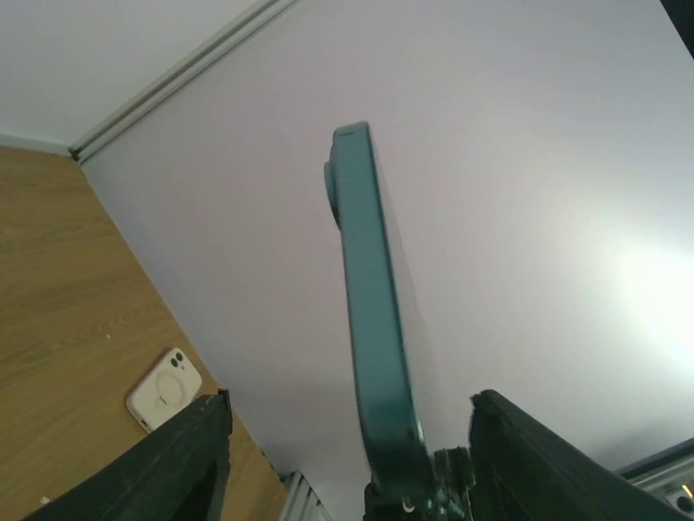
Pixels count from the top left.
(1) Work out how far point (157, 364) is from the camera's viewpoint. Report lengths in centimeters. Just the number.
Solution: 63.7
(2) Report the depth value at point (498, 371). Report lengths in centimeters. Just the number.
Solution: 74.4
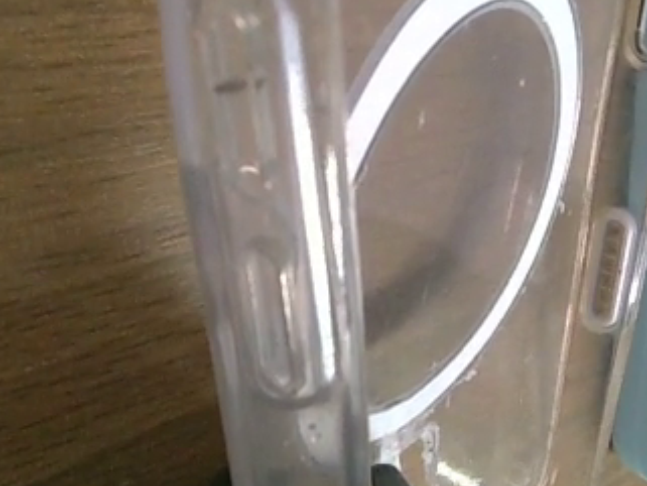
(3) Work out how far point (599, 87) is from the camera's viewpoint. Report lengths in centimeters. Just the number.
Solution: 11.4
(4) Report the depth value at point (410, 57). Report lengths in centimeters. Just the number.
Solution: 8.9
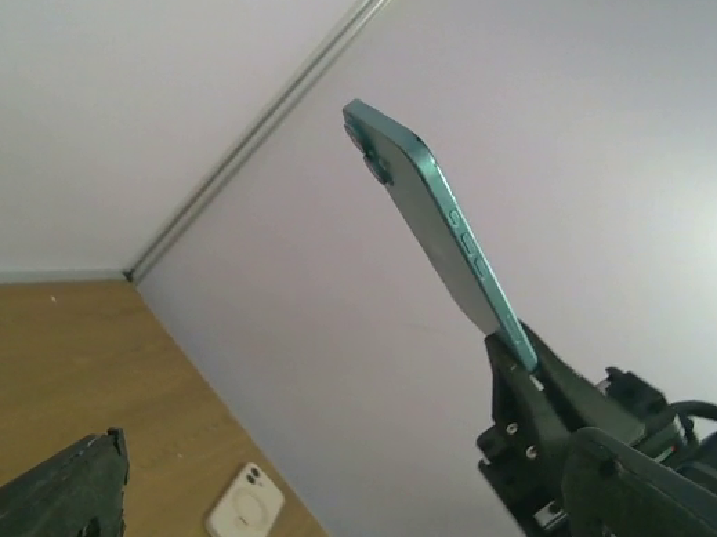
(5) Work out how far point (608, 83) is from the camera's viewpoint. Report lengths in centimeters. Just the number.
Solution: 75.5
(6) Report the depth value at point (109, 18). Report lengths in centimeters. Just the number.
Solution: 52.8
